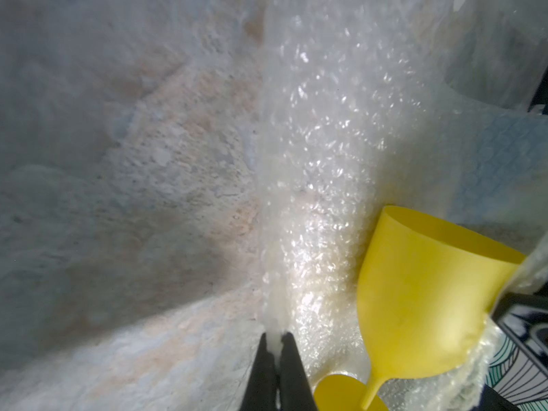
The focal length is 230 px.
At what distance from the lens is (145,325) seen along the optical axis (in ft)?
0.300

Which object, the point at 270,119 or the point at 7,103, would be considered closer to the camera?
the point at 7,103

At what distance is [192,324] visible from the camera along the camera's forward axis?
10.5cm

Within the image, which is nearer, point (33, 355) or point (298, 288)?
point (33, 355)

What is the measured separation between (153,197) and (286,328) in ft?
0.373

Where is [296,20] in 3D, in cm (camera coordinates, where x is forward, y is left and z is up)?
(8.0, -0.8, 6.0)

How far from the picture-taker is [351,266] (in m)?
0.159

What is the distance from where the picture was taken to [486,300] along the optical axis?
0.114 m

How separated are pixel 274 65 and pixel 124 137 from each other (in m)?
0.054

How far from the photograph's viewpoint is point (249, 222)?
0.102m

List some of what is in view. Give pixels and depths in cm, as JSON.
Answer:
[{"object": "wrap", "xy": [323, 160], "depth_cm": 10.7}]

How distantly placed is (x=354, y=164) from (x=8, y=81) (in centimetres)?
12.2

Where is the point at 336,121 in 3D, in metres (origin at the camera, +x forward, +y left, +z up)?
(0.101, -0.027, 0.034)

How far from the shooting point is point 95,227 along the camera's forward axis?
0.071 m

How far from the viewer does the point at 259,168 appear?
0.311ft

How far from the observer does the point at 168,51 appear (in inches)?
2.61

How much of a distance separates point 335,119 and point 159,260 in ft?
0.292

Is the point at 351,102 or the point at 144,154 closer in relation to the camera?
the point at 144,154
